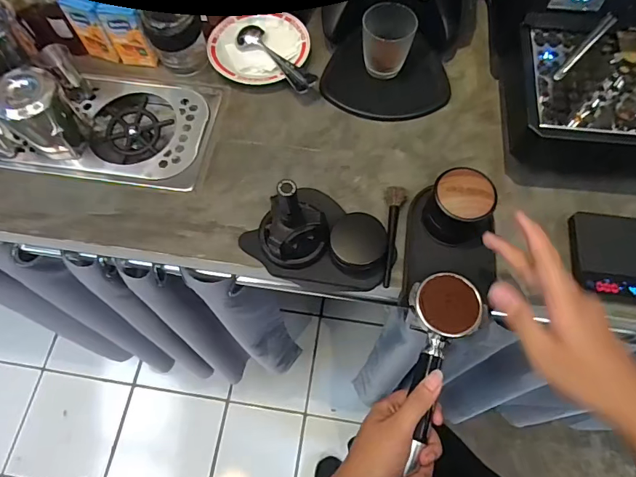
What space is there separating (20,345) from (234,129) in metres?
1.274

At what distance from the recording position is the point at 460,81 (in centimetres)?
59.7

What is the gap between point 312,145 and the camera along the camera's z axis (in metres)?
0.561

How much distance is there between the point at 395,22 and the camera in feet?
1.779

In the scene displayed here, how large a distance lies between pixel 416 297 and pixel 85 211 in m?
0.402

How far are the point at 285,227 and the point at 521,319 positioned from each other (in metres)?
0.236

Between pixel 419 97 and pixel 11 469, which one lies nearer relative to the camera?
pixel 419 97

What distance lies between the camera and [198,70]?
0.616m

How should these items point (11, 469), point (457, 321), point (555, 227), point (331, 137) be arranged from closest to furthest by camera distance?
point (457, 321)
point (555, 227)
point (331, 137)
point (11, 469)

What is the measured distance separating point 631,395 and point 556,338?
0.201 feet

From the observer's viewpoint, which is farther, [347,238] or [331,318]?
[331,318]

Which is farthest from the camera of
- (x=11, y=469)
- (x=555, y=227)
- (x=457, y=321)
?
(x=11, y=469)

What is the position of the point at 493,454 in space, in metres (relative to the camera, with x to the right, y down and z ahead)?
(0.529, 0.651, 1.279)

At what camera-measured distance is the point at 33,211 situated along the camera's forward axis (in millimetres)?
513

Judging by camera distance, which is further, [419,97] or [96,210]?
[419,97]

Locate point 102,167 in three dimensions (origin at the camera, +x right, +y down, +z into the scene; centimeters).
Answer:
(-30.6, -10.1, 60.3)

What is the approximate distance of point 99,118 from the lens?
1.950 feet

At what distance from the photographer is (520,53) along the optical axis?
49.3 centimetres

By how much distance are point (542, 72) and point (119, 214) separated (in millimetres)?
526

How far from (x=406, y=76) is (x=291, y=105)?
0.175 metres

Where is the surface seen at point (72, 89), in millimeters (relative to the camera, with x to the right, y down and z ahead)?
(-324, -197, 562)

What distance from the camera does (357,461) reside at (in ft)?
1.240

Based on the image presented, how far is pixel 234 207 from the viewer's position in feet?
1.695
